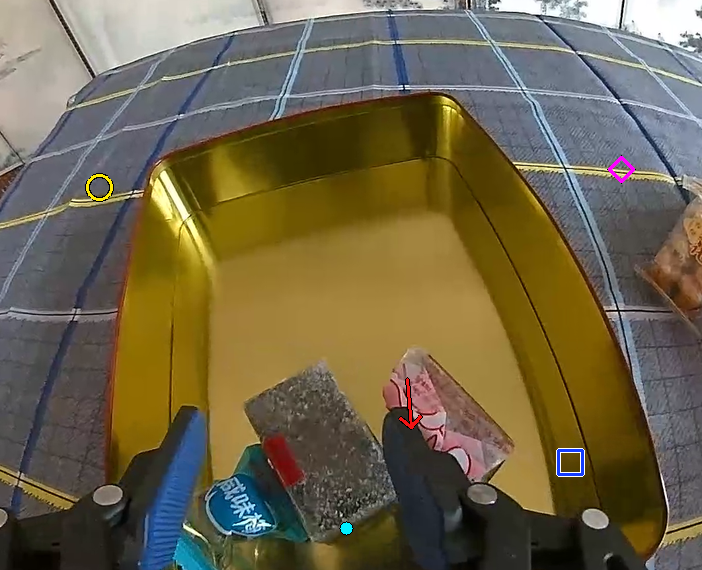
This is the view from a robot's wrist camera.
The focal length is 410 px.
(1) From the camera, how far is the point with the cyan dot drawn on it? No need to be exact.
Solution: 11 cm
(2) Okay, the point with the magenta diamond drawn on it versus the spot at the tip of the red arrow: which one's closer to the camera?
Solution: The spot at the tip of the red arrow
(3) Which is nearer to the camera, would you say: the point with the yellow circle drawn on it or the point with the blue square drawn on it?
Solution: The point with the blue square drawn on it
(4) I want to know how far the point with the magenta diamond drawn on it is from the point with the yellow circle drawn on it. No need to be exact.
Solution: 40 cm
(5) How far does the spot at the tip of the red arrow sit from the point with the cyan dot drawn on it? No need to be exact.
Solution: 5 cm
